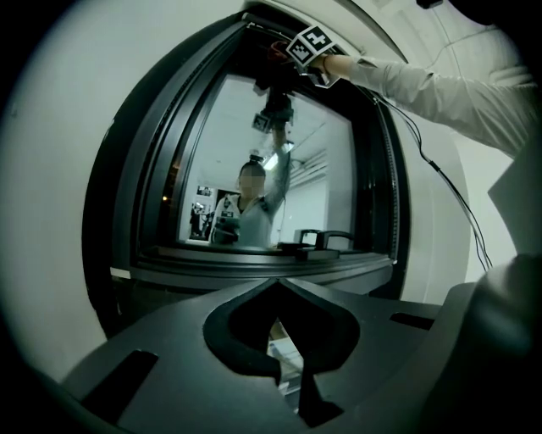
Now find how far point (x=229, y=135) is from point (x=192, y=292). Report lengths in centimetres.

Approximately 277.4 centimetres.

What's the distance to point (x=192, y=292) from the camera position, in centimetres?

About 13.7 centimetres from the camera.

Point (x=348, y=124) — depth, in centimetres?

Roughly 57.9 centimetres.

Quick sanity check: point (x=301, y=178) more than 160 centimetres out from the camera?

Yes.

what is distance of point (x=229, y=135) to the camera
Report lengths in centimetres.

Estimated at 220.0 centimetres.

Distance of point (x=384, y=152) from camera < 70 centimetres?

Yes.

